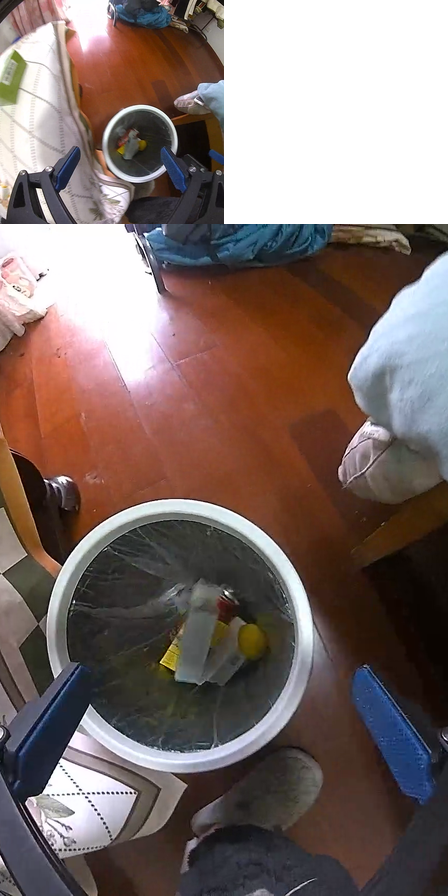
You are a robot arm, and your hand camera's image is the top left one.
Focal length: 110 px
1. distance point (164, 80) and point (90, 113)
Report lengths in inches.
About 21.1 in
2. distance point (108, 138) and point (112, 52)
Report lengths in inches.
About 24.2 in
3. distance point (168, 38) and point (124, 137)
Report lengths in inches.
About 41.1 in
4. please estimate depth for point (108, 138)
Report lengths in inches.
About 11.8 in
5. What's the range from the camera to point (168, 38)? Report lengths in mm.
About 763 mm
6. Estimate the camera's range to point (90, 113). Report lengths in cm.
About 57.1 cm
